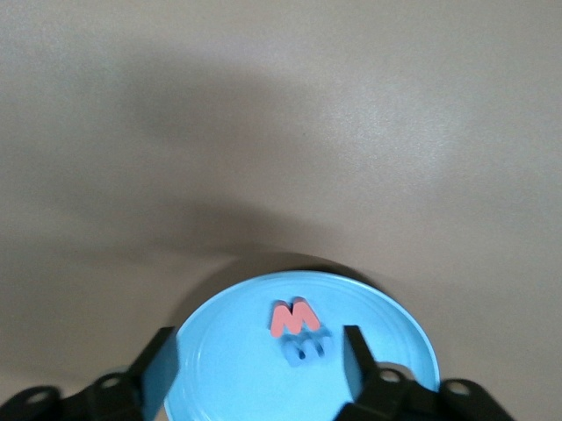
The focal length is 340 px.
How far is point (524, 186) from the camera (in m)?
0.23
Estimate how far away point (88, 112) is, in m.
0.21
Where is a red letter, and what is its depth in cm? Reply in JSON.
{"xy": [301, 315], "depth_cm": 24.1}
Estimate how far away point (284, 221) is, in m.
0.23
